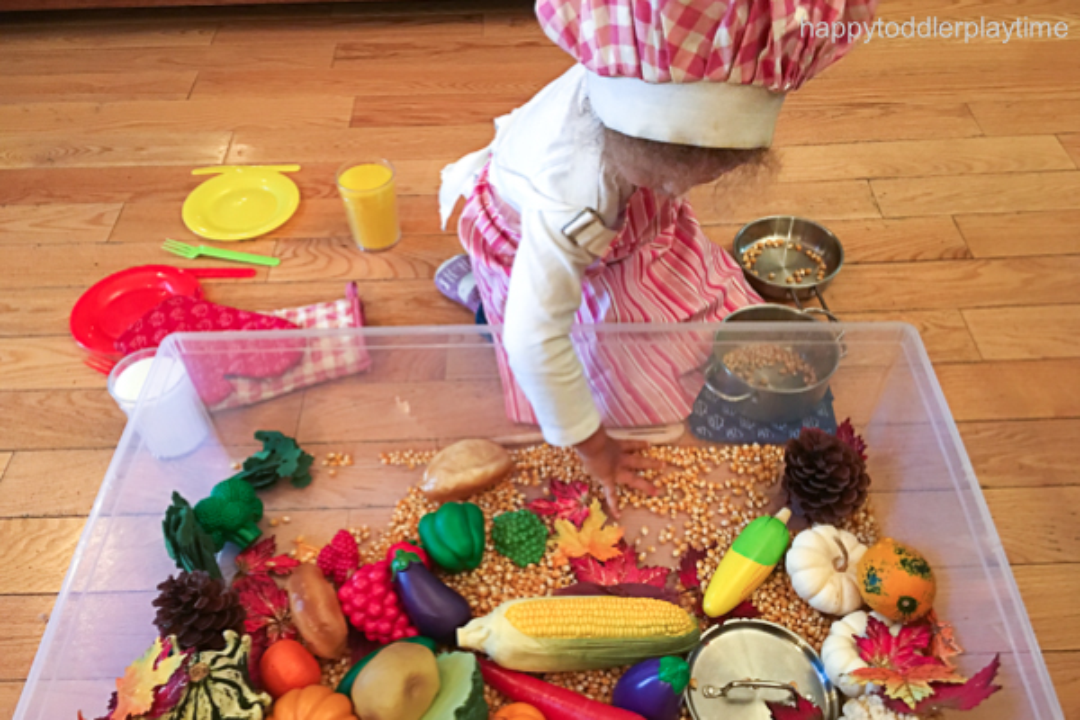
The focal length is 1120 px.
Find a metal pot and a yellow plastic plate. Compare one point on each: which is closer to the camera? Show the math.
Metal pot: pixel (776, 384), depth ≈ 113.5 cm
Yellow plastic plate: pixel (240, 204), depth ≈ 146.8 cm
Comparison: 113.5 < 146.8
Closer: metal pot
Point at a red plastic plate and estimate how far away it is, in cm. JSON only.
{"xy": [125, 303], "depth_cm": 131.6}
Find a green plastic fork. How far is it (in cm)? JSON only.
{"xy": [216, 252], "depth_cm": 138.8}
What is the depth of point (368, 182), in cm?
135.5
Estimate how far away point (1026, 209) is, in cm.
144.3
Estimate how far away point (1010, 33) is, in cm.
174.0
